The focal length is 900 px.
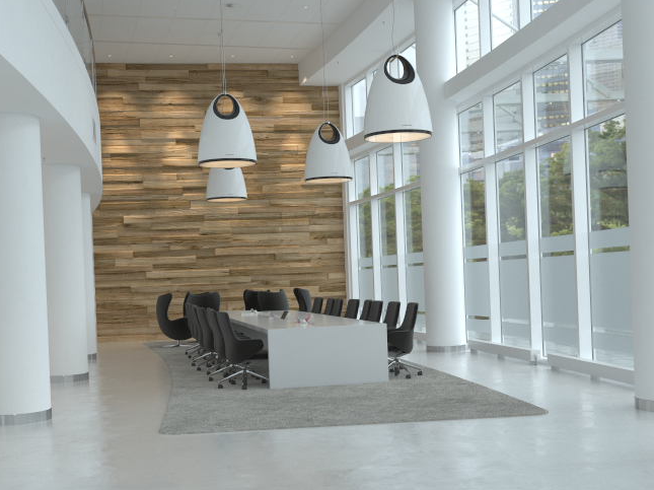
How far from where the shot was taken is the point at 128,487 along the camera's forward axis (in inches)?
231

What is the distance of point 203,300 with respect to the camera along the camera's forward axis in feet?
58.1

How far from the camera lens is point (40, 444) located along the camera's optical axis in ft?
25.0

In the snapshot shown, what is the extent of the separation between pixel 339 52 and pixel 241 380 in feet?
32.2

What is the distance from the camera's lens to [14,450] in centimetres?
736

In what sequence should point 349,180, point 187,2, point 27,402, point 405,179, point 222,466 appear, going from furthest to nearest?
point 405,179 → point 187,2 → point 349,180 → point 27,402 → point 222,466

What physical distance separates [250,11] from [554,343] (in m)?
9.37

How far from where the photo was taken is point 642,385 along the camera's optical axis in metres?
8.32

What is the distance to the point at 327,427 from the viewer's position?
7976mm

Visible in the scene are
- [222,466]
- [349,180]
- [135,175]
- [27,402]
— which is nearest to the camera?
[222,466]

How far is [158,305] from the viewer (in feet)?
61.4

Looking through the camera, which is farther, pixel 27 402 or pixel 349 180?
pixel 349 180

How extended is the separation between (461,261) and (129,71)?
10138 mm

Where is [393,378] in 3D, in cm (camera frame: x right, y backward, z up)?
(86, -1147, -172)

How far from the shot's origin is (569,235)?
40.0 feet

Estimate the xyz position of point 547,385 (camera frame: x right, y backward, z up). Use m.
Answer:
(2.55, -10.41, -1.63)

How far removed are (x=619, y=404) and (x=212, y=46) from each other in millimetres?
14396

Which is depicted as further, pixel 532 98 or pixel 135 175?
pixel 135 175

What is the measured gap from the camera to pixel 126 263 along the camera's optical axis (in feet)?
70.9

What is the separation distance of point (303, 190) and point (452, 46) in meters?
7.66

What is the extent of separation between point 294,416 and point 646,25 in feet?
15.9

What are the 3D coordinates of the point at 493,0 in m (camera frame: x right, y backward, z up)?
(2.68, -14.74, 3.93)

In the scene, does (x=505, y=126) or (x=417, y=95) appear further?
(x=505, y=126)
